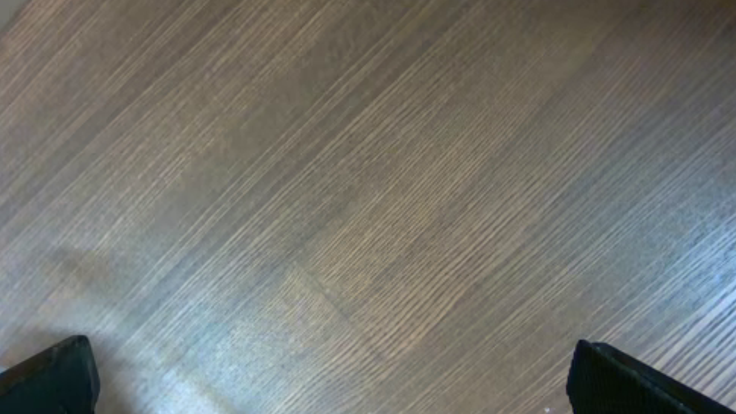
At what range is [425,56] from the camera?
1.125 feet

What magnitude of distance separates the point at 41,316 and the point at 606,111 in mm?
439

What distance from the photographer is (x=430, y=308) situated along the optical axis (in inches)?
13.77

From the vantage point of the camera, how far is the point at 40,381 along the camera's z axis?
7.5cm

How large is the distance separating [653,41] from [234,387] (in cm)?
37.9

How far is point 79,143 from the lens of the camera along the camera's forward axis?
1.187 ft

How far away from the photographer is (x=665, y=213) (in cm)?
33.7

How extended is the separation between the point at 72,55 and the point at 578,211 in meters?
0.39

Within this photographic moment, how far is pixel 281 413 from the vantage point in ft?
1.18

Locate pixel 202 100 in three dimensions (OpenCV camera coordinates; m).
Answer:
(-0.122, -0.078, 0.354)

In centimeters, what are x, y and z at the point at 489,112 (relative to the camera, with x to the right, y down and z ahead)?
(8.3, -6.5, 34.2)

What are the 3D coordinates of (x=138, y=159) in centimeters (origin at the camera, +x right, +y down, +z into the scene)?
(-17.2, -3.5, 35.9)

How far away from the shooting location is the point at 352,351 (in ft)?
1.16

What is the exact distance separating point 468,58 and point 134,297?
300 millimetres

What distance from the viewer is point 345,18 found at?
34.5 cm

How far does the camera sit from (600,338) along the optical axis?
0.34 meters

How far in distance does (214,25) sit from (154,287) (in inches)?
7.88

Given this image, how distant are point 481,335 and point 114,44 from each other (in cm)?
34.3
